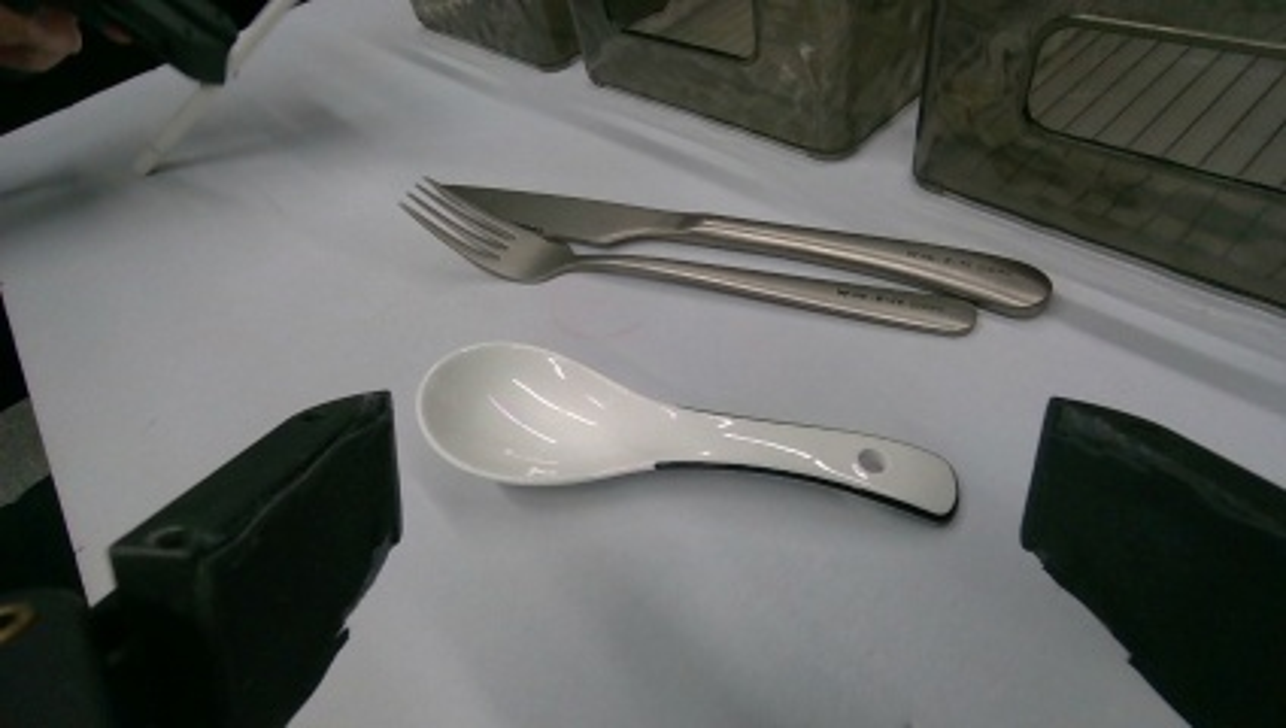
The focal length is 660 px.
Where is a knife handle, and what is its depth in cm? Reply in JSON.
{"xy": [993, 280], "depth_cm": 18.4}
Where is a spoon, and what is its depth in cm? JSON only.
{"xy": [529, 420], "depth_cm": 18.1}
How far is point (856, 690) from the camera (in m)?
0.128
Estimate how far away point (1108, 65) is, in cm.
24.4
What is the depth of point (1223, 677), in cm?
6.4
